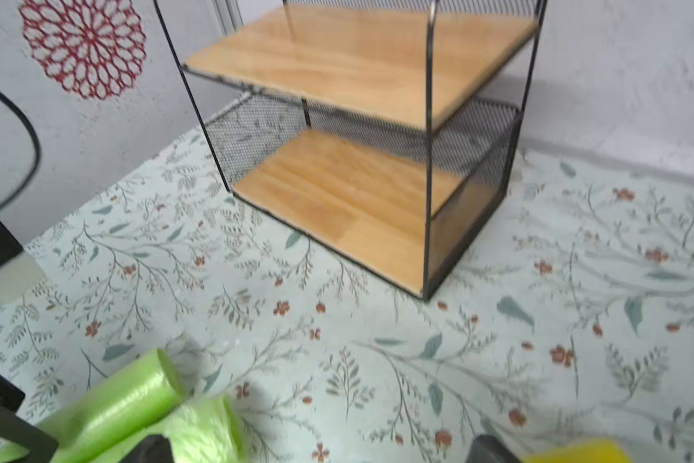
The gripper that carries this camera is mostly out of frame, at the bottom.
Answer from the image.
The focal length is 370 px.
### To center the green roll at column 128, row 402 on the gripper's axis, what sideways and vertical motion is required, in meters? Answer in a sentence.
The in-plane displacement from the gripper axis to the green roll at column 128, row 402 amounts to 0.147 m to the left and 0.134 m down.

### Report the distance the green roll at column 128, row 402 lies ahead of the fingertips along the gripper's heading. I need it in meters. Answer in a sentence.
The fingertips would draw level with the green roll at column 128, row 402 after a forward move of 0.137 m.

